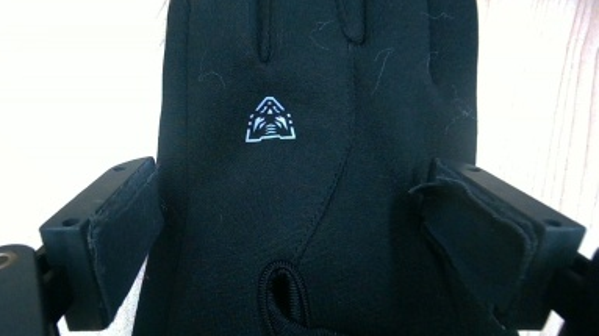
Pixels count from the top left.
Input: Check whether the width of the small pale triangular logo is under 3 centimetres.
Output: yes
Input: how far is it the small pale triangular logo at x=271, y=121 to the glove at x=312, y=200
[centimetres]
Output: 2.8 centimetres
Input: Work out how far the small pale triangular logo is from the camera's viewpoint. [centimetres]
Output: 10.4 centimetres
